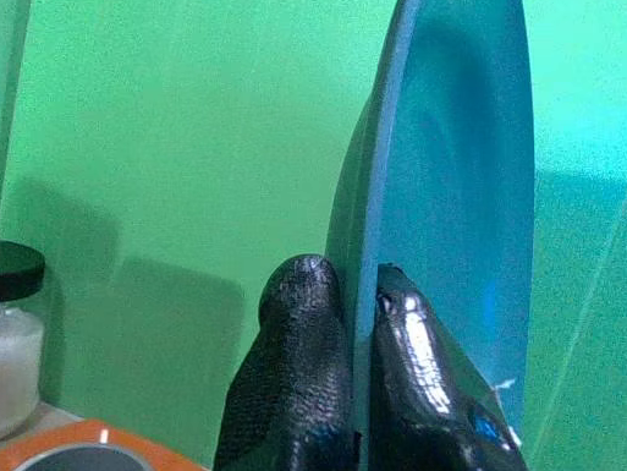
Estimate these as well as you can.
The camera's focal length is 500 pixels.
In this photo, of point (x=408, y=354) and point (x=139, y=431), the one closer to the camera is point (x=408, y=354).
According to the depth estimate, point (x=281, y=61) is 15.8 in from the camera.
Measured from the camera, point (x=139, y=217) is 17.3 in away.
